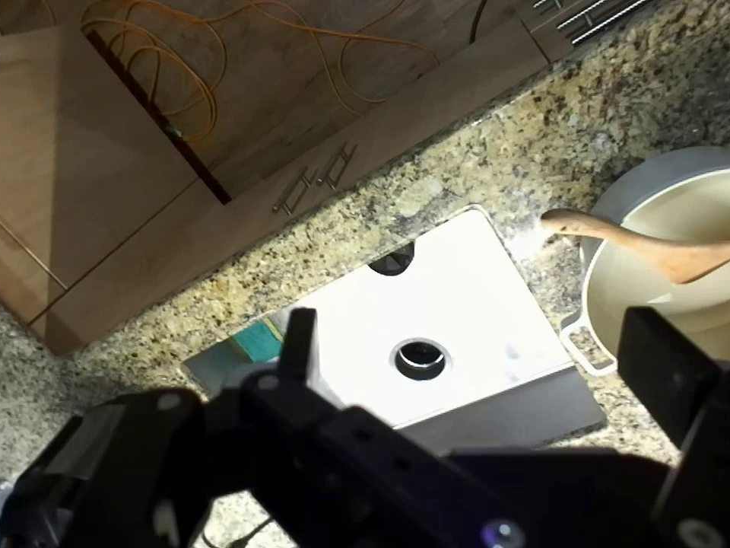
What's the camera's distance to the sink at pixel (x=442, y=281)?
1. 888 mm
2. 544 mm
1.
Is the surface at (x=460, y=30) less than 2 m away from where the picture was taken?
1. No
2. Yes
2.
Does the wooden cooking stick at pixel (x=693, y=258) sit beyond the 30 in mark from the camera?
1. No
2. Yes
1.
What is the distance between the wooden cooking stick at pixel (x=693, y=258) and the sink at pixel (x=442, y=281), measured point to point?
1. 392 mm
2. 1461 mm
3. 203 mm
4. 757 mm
1.
